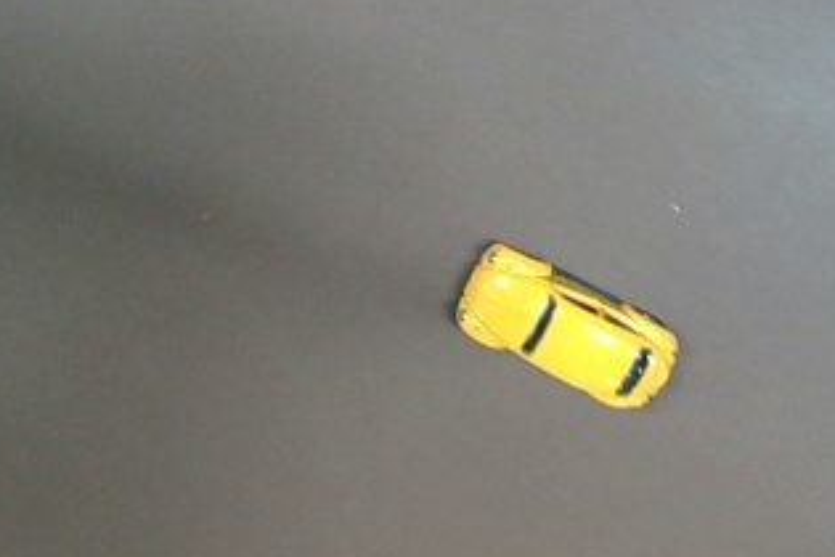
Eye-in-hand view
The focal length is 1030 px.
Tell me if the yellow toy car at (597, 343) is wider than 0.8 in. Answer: Yes
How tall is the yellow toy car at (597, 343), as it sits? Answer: ~1.6 in
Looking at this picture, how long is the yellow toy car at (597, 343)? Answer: ~4.0 in
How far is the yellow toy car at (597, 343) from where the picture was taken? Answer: ~18.1 in
